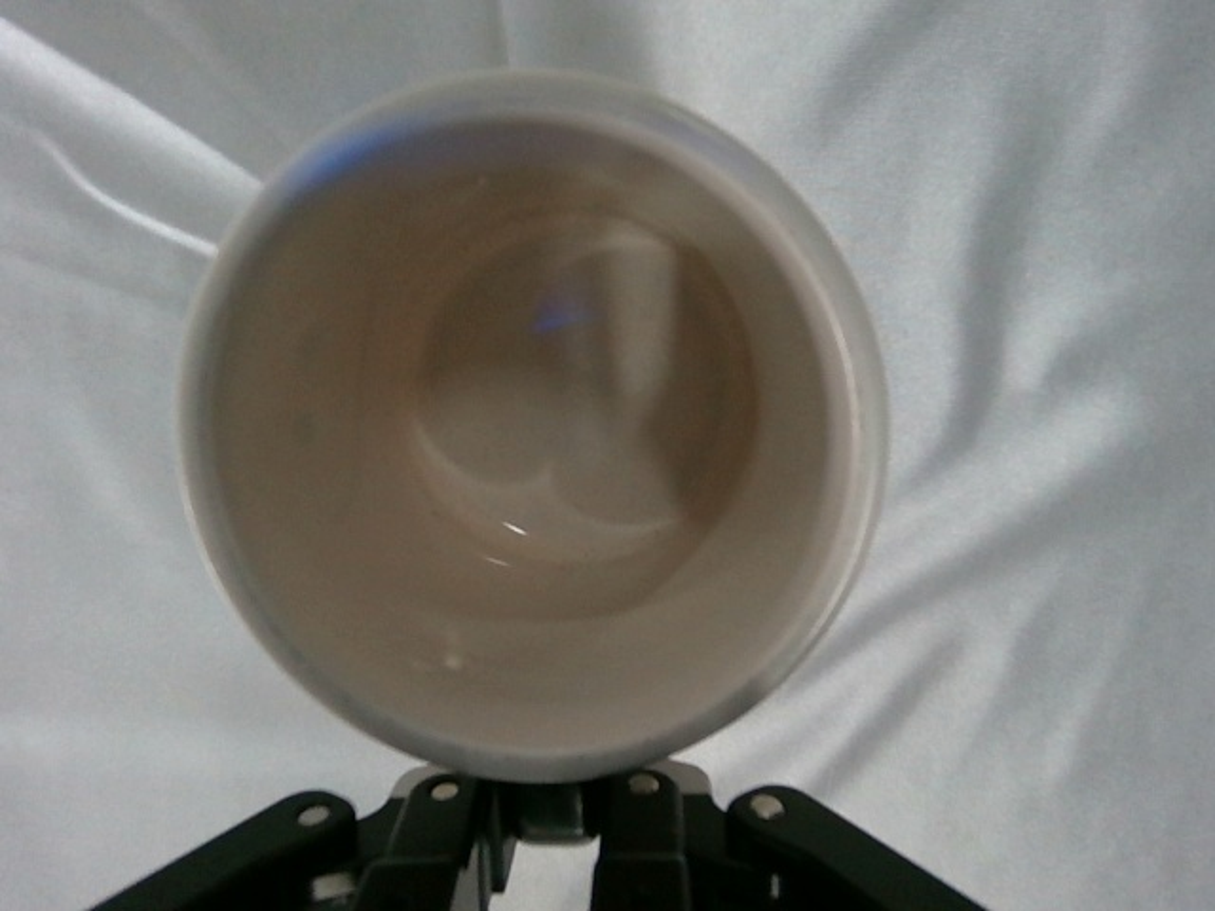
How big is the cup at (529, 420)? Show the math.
Physical size ≈ 13.3 cm
Edges: (254, 203), (811, 643)
Size in the image = √((811 - 254)² + (643 - 203)²) = 710 px
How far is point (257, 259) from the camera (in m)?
0.111
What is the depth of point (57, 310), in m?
0.192
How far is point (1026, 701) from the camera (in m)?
0.221
